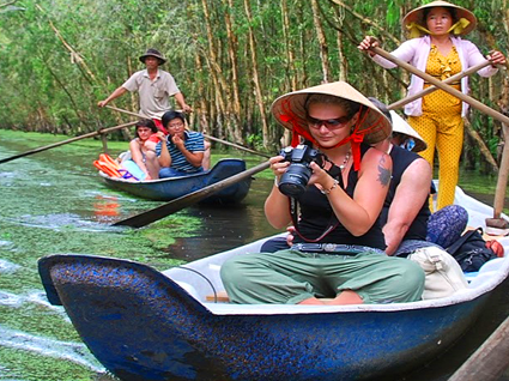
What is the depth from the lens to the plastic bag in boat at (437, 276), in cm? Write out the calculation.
Edges: (428, 246), (446, 297)
True size across the line of sight ≈ 23.9 cm
Size in the image = √((446 − 428)² + (297 − 246)²) = 54 px
Focal length ≈ 870 px
Depth = focal length × true size ÷ size in the image = 870 × 23.9 ÷ 54 = 385.1 cm
